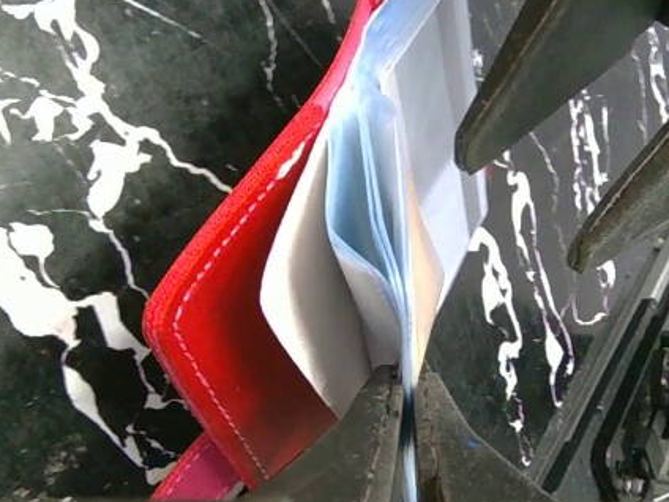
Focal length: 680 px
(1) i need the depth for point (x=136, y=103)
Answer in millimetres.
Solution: around 163 mm
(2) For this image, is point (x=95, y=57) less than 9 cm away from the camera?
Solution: no
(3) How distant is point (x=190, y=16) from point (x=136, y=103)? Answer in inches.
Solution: around 1.1 in
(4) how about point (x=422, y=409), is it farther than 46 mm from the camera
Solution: yes
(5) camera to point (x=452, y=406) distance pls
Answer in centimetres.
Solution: around 11.7 cm
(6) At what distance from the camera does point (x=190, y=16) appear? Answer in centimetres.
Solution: around 17.5 cm
